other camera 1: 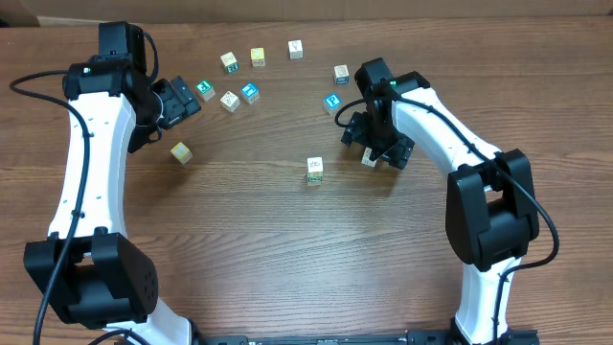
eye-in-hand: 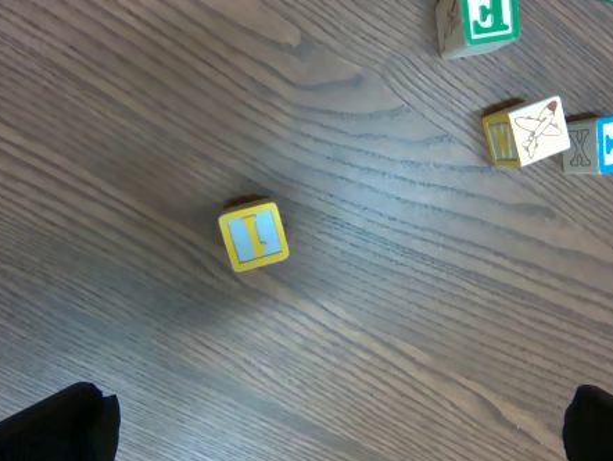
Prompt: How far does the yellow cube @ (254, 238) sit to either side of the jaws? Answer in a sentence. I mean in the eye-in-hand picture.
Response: The off-center distance of the yellow cube @ (254, 238) from the gripper centerline is 3.5cm to the left.

